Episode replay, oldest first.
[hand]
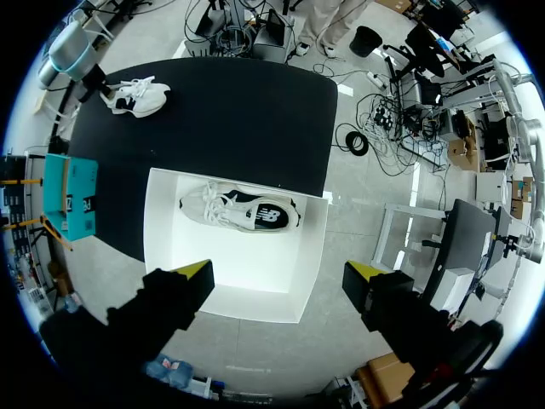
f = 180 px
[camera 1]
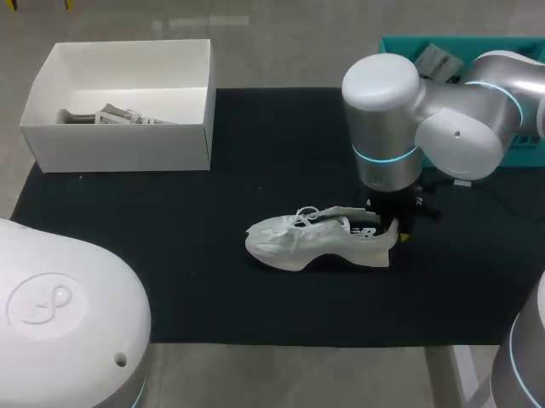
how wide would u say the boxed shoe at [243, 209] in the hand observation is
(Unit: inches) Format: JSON {"value_in": 3.2}
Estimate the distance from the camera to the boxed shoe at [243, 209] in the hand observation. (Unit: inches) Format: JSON {"value_in": 14.6}
